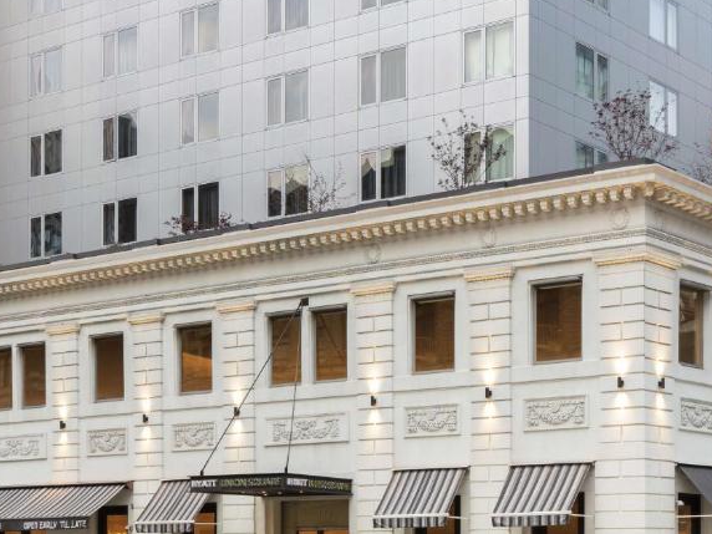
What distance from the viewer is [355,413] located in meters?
46.2

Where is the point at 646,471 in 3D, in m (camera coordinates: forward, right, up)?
(40.40, 6.75, -4.74)

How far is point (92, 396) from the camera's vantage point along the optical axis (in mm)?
52861

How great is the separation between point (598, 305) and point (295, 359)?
987 centimetres

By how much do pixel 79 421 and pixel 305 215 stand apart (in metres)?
10.3

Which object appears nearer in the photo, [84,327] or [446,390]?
[446,390]

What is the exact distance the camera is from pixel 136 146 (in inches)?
2685

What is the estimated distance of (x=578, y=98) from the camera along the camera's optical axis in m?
59.1

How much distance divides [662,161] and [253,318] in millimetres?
21097

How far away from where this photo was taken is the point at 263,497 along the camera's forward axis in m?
48.0

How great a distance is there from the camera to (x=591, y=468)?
41339 mm

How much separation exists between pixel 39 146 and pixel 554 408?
3568cm

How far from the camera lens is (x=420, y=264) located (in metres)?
44.9

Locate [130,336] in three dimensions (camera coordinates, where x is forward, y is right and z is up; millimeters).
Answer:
(51873, -6695, -2060)

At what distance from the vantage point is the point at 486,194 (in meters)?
42.7

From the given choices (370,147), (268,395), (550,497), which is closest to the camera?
(550,497)

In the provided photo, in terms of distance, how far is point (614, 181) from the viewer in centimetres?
4051

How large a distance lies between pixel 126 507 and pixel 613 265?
18.1m

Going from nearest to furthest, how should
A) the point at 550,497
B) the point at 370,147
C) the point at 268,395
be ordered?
the point at 550,497
the point at 268,395
the point at 370,147

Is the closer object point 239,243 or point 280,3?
point 239,243

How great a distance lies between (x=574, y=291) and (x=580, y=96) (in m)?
18.2

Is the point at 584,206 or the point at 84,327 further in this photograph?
the point at 84,327

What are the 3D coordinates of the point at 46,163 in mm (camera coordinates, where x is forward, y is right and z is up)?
(71403, -12657, 4236)
